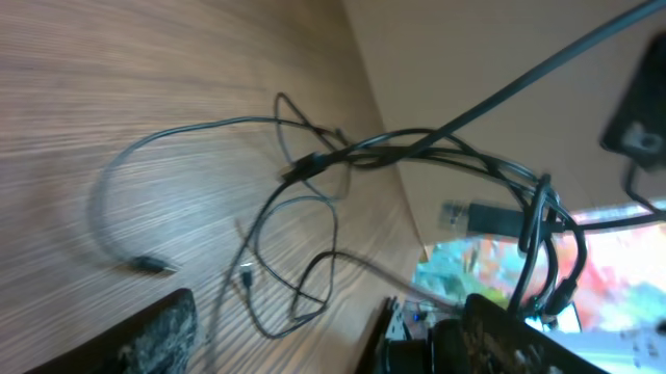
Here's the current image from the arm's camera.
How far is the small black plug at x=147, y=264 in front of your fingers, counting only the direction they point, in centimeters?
12 centimeters
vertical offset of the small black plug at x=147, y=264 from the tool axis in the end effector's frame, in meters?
down: 0.08 meters
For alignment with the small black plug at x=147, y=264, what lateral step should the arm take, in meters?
left: 0.13 meters
